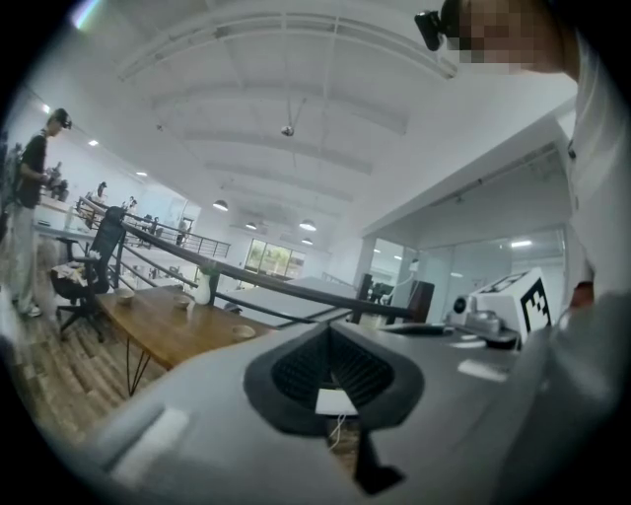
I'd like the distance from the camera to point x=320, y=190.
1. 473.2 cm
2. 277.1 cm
1. 473.2 cm
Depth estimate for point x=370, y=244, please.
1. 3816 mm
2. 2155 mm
1. 3816 mm
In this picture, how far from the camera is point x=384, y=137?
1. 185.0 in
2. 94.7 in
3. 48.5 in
2. 94.7 in
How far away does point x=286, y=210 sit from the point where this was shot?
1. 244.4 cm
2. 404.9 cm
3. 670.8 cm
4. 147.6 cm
3. 670.8 cm
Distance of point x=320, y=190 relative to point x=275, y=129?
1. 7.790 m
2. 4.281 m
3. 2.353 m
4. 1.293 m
3. 2.353 m
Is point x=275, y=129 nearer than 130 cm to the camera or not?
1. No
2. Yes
1. No
